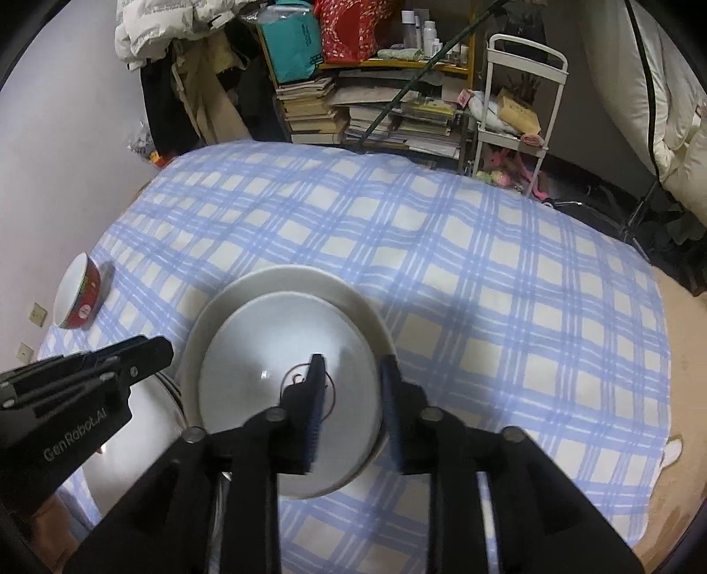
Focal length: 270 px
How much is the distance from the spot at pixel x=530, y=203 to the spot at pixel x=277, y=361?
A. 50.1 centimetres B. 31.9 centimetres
B
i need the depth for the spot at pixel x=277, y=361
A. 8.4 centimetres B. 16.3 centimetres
B
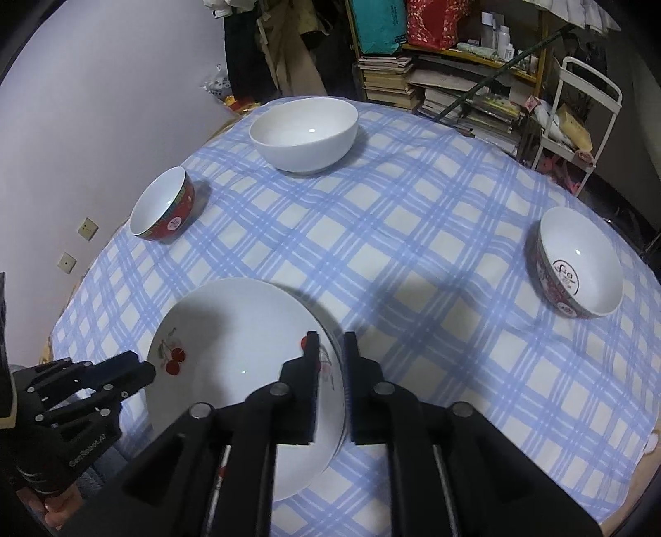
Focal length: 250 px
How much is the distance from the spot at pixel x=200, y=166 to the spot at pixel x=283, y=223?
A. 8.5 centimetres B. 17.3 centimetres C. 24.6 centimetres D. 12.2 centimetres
C
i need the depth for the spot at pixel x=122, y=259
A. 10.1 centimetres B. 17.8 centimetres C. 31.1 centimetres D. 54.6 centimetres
C
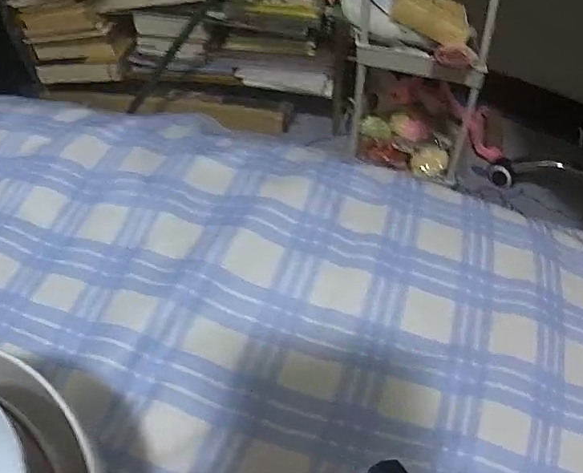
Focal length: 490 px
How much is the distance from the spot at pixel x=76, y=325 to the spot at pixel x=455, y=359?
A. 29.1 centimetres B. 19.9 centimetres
B
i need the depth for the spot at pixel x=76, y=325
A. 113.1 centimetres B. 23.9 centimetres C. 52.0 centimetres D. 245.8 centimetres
B
